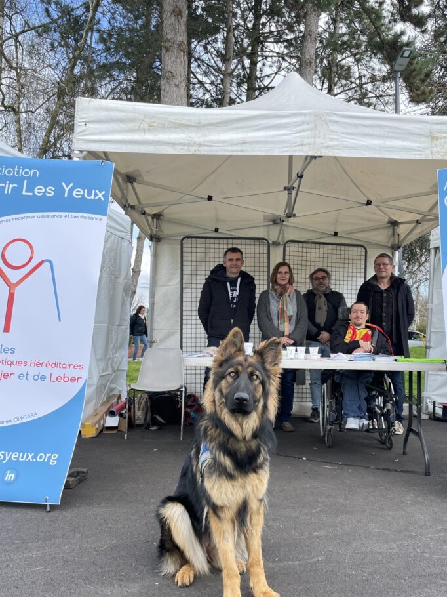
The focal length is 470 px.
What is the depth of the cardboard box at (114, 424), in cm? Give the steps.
Edge pixels: (104, 424), (126, 424)
Real size ≈ 27.1 cm
Apparent size = 126 - 104 = 22 px
Depth = focal length × real size / apparent size = 470 × 27.1 / 22 = 579.0 cm
